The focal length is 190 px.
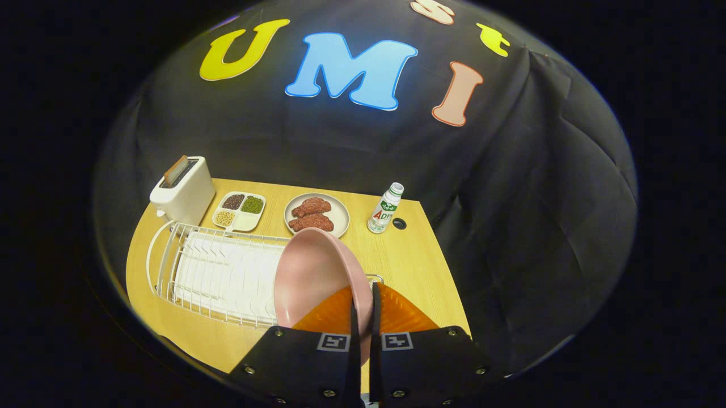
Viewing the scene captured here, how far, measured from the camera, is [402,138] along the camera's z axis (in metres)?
0.564

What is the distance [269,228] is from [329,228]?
7.09 inches

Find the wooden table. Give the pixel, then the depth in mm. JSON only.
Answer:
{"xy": [408, 260], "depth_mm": 541}

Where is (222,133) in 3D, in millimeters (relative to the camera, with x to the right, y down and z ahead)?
(-477, -295, 415)

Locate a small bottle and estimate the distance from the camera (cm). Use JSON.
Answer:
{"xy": [385, 209], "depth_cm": 50.4}

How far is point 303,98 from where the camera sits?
1.356 feet

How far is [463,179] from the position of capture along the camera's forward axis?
2.579 ft

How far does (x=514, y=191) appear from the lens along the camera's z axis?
57.9 centimetres

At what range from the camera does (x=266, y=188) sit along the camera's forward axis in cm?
59.5

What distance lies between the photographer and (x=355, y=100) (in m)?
0.441

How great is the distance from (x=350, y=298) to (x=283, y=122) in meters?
0.565

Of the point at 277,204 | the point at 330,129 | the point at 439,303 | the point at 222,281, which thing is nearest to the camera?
the point at 222,281

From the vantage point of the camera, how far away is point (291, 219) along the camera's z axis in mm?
523

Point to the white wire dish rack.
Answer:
[215, 272]

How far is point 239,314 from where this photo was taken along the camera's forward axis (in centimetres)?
27.5

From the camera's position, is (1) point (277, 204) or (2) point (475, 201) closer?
(1) point (277, 204)

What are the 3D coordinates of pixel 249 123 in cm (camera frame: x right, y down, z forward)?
(-36.7, -31.4, 42.6)

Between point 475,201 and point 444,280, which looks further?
point 475,201

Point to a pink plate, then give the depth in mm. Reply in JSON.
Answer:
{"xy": [312, 274], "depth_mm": 208}

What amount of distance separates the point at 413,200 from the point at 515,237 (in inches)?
19.24

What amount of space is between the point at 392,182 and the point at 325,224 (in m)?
0.333

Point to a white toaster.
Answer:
(182, 190)
